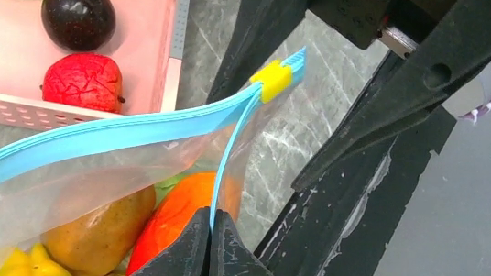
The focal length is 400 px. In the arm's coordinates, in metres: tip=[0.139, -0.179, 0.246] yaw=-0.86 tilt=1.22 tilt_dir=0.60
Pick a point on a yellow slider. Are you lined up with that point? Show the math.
Yellow slider: at (271, 80)
Where the gripper would land if lowered vertically: (148, 265)
Gap right in the picture ≈ 0.013 m
Gap up in the picture ≈ 0.048 m
Picture right, in the arm's axes = (cos(yaw), sin(yaw)) = (cos(-0.86), sin(-0.86)) = (0.652, -0.758)
Picture up, in the arm's axes = (-sin(yaw), cos(yaw)) = (0.758, 0.652)
Move = gap right · picture right + gap up · picture up = 0.013 · (0.652, -0.758) + 0.048 · (0.758, 0.652) = (0.045, 0.021) m
Target = tip + move = (0.139, -0.179) + (0.045, 0.021) = (0.184, -0.158) m
Distance to move = √(0.045² + 0.021²) = 0.050 m
Lined up (within 0.02 m)? 0.050 ≥ 0.02, so no
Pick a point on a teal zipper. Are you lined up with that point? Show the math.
Teal zipper: at (73, 143)
Where the gripper would land if lowered vertically: (148, 265)
Gap right in the picture ≈ -0.052 m
Gap up in the picture ≈ 0.019 m
Picture right, in the arm's axes = (cos(yaw), sin(yaw)) = (cos(-0.86), sin(-0.86)) = (0.652, -0.758)
Picture up, in the arm's axes = (-sin(yaw), cos(yaw)) = (0.758, 0.652)
Move = gap right · picture right + gap up · picture up = -0.052 · (0.652, -0.758) + 0.019 · (0.758, 0.652) = (-0.020, 0.052) m
Target = tip + move = (0.139, -0.179) + (-0.020, 0.052) = (0.119, -0.127) m
Distance to move = √((-0.020)² + 0.052²) = 0.056 m
Lined up (within 0.02 m)? 0.056 ≥ 0.02, so no
